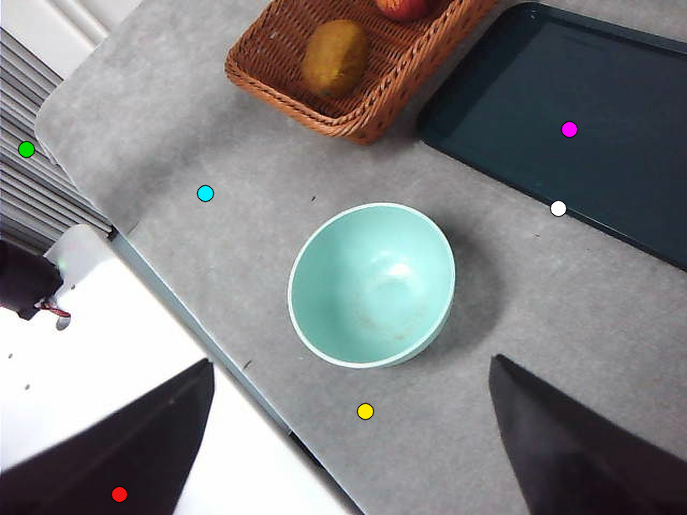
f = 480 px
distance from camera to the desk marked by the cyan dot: 49.6 centimeters
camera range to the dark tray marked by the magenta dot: 37.6 centimeters
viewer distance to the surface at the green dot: 138.8 centimeters
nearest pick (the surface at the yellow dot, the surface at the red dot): the surface at the red dot
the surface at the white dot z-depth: 35.5 centimeters
